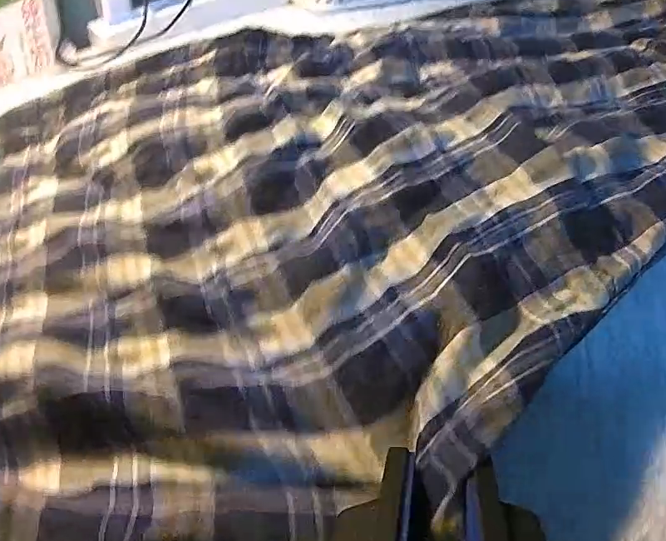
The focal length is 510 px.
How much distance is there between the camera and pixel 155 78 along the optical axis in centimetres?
28.0

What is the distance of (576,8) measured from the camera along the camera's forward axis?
0.958ft

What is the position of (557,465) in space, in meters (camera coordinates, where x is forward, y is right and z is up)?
(0.127, 0.063, -0.055)

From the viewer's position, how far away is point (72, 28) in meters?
0.413

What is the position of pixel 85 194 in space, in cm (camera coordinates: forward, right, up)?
(21.9, -11.8, 3.8)

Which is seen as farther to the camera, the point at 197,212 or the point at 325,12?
the point at 325,12

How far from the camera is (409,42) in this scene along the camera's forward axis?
283 millimetres

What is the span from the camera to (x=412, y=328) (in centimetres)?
14.5

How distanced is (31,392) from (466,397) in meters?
0.133

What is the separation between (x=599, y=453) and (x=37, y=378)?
0.179 m

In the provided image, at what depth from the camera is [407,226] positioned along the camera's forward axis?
0.582ft

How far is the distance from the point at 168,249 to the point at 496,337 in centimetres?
12.7

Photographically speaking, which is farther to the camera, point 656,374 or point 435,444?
point 656,374

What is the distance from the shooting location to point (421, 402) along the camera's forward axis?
12.6 centimetres

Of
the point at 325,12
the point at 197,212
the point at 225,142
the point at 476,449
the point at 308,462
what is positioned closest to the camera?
the point at 476,449

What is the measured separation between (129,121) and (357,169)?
0.446 ft

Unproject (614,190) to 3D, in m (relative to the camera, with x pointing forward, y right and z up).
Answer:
(0.167, 0.102, 0.033)

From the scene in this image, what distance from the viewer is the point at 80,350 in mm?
157

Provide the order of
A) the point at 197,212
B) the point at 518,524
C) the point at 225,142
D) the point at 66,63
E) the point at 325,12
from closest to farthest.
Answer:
the point at 518,524 < the point at 197,212 < the point at 225,142 < the point at 66,63 < the point at 325,12

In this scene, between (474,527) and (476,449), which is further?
(476,449)

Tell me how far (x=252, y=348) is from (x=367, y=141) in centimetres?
10.6

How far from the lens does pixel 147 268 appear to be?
0.608 ft

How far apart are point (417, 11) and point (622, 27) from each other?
20.8 cm
